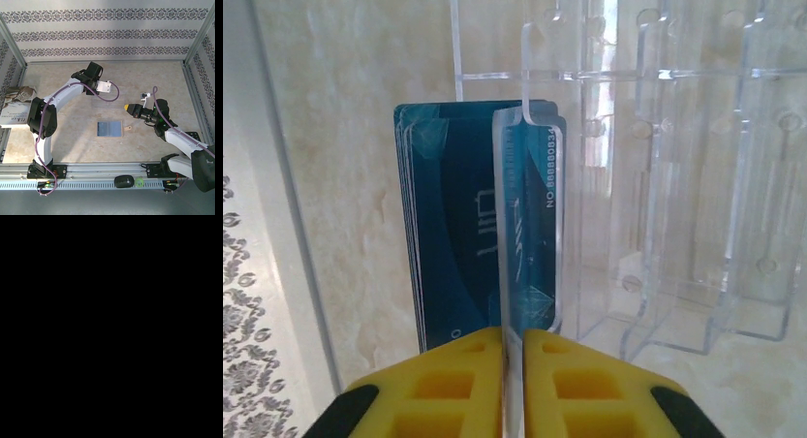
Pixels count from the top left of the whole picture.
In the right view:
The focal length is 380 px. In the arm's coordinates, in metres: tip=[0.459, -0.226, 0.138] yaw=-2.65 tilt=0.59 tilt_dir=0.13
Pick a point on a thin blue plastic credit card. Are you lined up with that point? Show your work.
Thin blue plastic credit card: at (509, 225)
Going straight down, the gripper lands at: (640, 225)
Error right in the image ≈ -0.015 m
Error up in the image ≈ 0.024 m
Image right, in the arm's axes = (cos(yaw), sin(yaw)) = (cos(-2.65), sin(-2.65)) = (-0.882, -0.472)
Image up, in the arm's axes = (-sin(yaw), cos(yaw)) = (0.472, -0.882)
Move = error right × image right + error up × image up = -0.015 × (-0.882, -0.472) + 0.024 × (0.472, -0.882) = (0.025, -0.014) m
Target = tip + move = (0.459, -0.226) + (0.025, -0.014) = (0.484, -0.240) m
Length of the move = √(0.025² + (-0.014)²) = 0.029 m
Lined up (within 0.02 m)? 0.029 ≥ 0.02, so no
